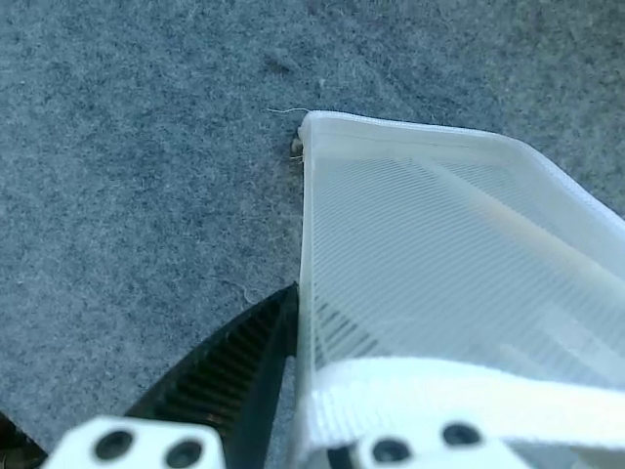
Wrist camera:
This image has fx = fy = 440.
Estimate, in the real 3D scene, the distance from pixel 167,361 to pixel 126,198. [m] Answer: ~0.10 meters
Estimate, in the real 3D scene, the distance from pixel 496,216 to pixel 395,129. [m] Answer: ~0.07 meters
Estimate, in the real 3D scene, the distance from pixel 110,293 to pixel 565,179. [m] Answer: ~0.28 meters
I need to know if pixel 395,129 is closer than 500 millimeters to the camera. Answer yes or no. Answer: yes
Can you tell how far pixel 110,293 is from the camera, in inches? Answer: ~10 inches
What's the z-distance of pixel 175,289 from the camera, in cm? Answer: ~26 centimeters
